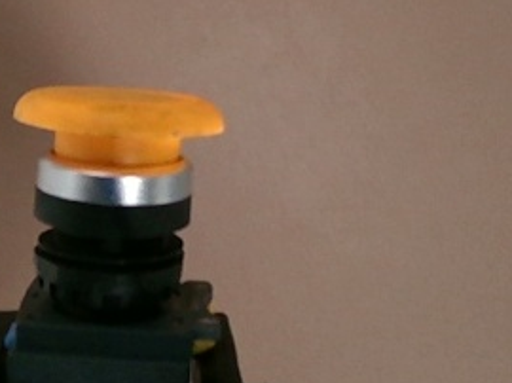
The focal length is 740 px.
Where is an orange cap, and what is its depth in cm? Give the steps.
Pixel: (105, 126)
Edges: (17, 121), (212, 135)
Size in pixels = √((212 - 17)² + (135 - 121)²) = 196 px
Actual size ≈ 3.9 cm
Depth = focal length · actual size / size in pixels = 740 · 3.9 / 196 = 14.7 cm
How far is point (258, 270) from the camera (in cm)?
47.7
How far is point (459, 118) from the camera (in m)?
0.472
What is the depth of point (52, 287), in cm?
13.7
